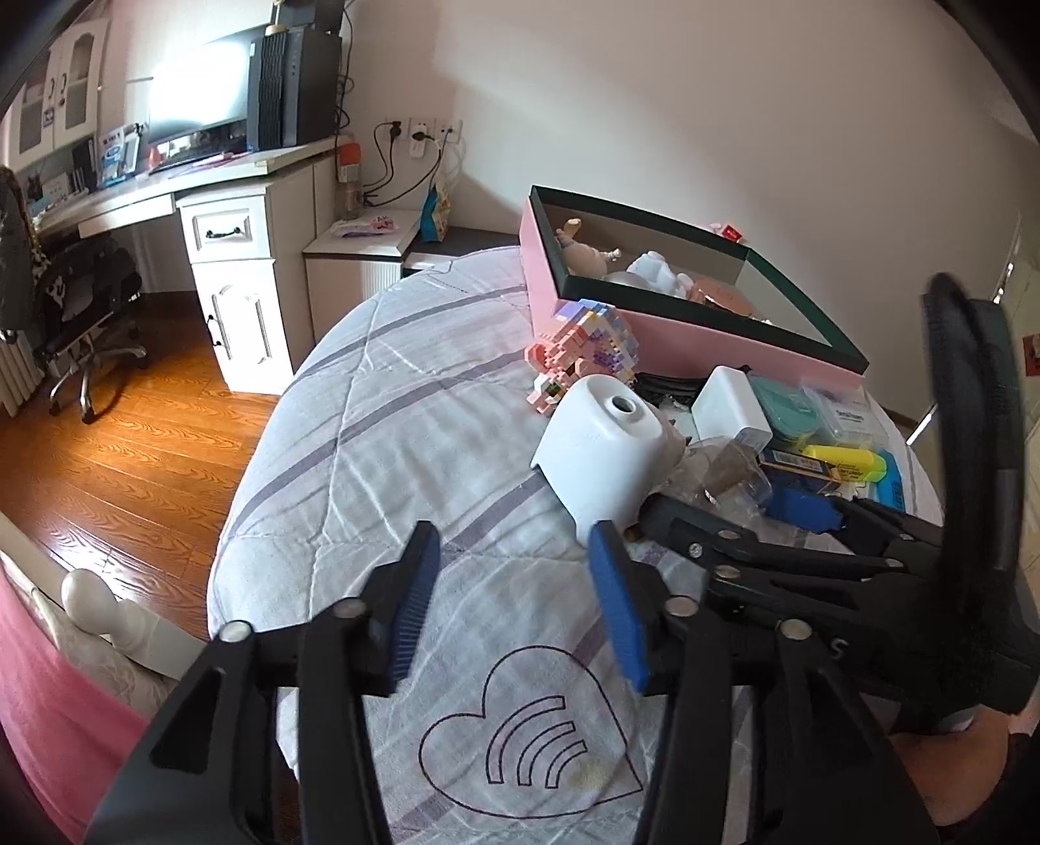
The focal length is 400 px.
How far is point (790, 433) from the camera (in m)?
0.192
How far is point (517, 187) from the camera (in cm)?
116.9
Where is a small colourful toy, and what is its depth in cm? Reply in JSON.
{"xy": [593, 338], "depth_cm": 18.6}
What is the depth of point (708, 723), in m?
0.043
